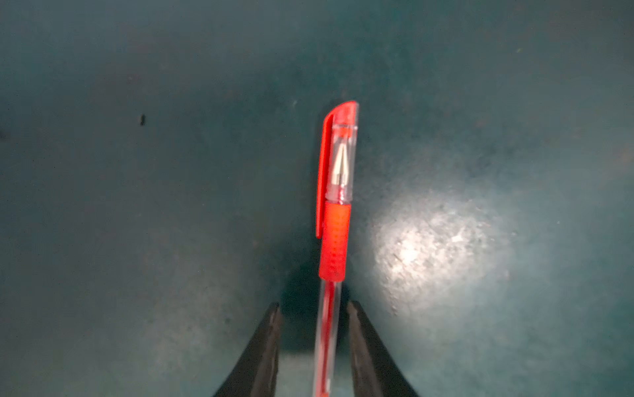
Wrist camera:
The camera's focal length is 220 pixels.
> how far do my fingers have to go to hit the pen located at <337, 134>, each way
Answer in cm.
To touch the pen located at <337, 134>, the robot must shift its gripper 0.9 cm right, 6.8 cm up and 2.4 cm forward.
